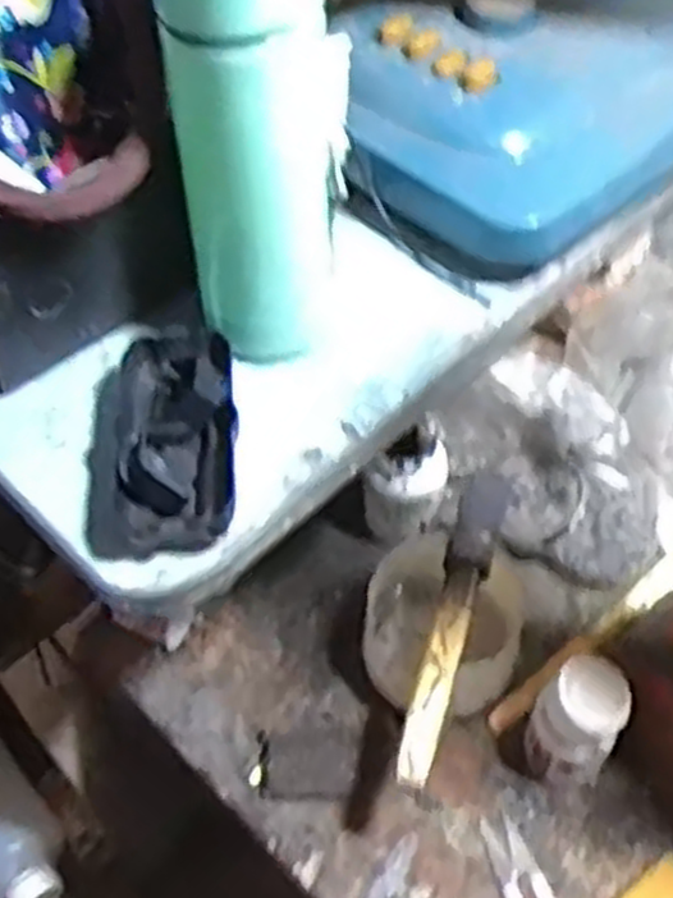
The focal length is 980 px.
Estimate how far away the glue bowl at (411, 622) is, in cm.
55.8
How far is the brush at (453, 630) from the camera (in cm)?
51.6
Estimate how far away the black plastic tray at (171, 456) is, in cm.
43.6
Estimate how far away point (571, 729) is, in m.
0.499
